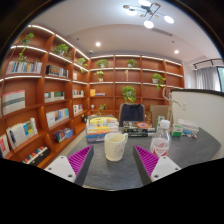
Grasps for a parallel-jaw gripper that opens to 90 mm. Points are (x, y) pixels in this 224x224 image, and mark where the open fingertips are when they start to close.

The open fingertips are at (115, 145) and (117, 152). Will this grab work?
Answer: Yes

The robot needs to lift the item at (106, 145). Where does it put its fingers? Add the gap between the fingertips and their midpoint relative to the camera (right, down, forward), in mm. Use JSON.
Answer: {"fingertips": [[103, 145], [125, 147]], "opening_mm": 90, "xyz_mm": [7, 140, 333]}

